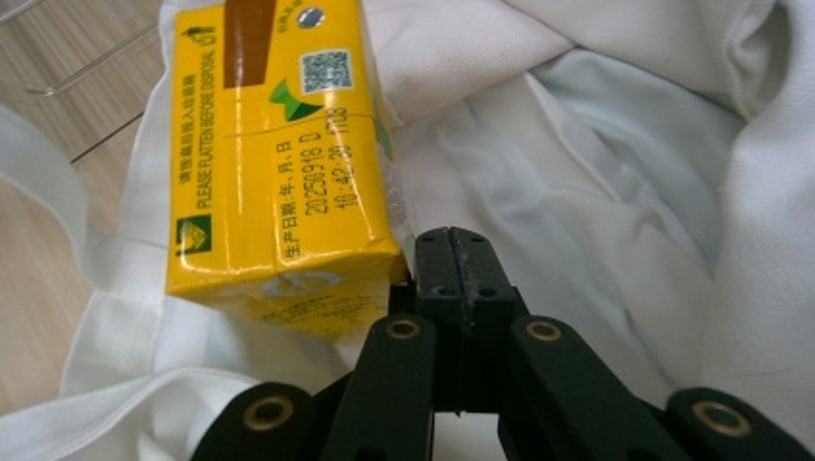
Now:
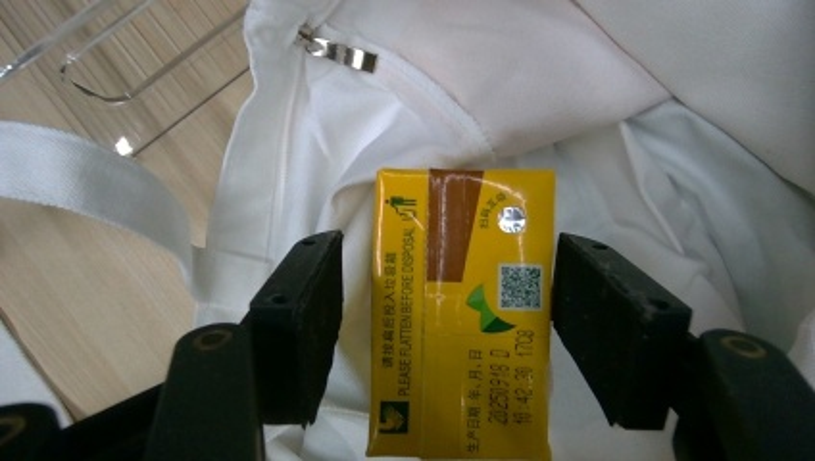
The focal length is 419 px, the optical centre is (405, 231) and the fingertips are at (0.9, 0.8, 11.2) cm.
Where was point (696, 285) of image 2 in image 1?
[645, 233]
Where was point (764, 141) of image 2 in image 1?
[658, 51]
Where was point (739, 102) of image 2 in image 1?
[625, 22]
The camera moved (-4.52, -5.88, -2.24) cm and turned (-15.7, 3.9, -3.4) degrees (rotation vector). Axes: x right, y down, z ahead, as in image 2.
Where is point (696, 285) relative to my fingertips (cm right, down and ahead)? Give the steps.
In image 1: (645, 233)
Lens distortion: small
With the camera's turn undone = (645, 233) rotated by (15.7, -3.9, 3.4) degrees = (618, 131)
Parallax in y = 131 − 285 = -154 px
Pixels from centre = 131 − 231 = -100 px
Depth = (focal length × move down − pixels from centre × move ahead) / parallax = (419 × (-5.88) − (-100) × (-2.24)) / (-154) = (-2463.72 − 224) / (-154) = -2687.72 / (-154) = 17.5 cm
Right of the camera = (x − centre x) × depth / focal length = (696 − 405) × 17.5 / 419 = 12.2 cm
Down from the camera = (y − centre y) × depth / focal length = (285 − 231) × 17.5 / 419 = 2.3 cm
From the fingertips = (right, down, depth) − fingertips = (12.2, 2.3, 17.5) − (0.9, 0.8, 11.2) = (11.3, 1.5, 6.3) cm
If I closed now, would that point be between the fingertips? no
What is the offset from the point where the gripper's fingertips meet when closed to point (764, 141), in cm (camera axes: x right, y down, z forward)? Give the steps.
In image 1: (658, 51)
Lens distortion: small
With the camera's turn undone = (658, 51) rotated by (15.7, -3.9, 3.4) degrees = (674, -77)
Parallax in y = -77 − 141 = -218 px
Pixels from centre = -77 − 231 = -308 px
Depth = (focal length × move down − pixels from centre × move ahead) / parallax = (419 × (-5.88) − (-308) × (-2.24)) / (-218) = (-2463.72 − 689.92) / (-218) = -3153.64 / (-218) = 14.5 cm
Right of the camera ≈ 12.6 cm
Down from the camera ≈ -3.2 cm
From the fingertips = (right, down, depth) − fingertips = (12.6, -3.2, 14.5) − (0.9, 0.8, 11.2) = (11.7, -4.0, 3.3) cm
If I closed now, would that point be between the fingertips? no
